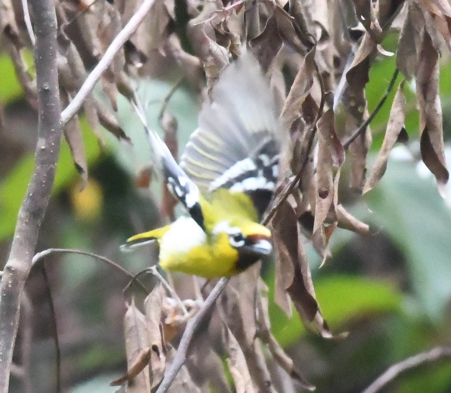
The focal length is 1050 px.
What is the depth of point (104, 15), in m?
0.556
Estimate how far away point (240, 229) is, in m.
0.510
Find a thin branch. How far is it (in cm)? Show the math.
Position in the image: (87, 253)
Edges: (38, 252), (145, 287)
Span in pixels = sqrt((145 - 38)**2 + (287 - 252)**2) = 113 px
Real span ~ 5.2 cm
Distance from the camera = focal length * real span / span in pixels = 1050 * 5.2 / 113 = 48.3 cm
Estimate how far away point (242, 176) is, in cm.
54.8
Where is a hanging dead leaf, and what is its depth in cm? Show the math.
Position in the image: (430, 113)
Edges: (424, 31), (439, 190)
Span in pixels = sqrt((439 - 424)**2 + (190 - 31)**2) = 160 px
Real span ~ 6.8 cm
Distance from the camera = focal length * real span / span in pixels = 1050 * 6.8 / 160 = 44.6 cm
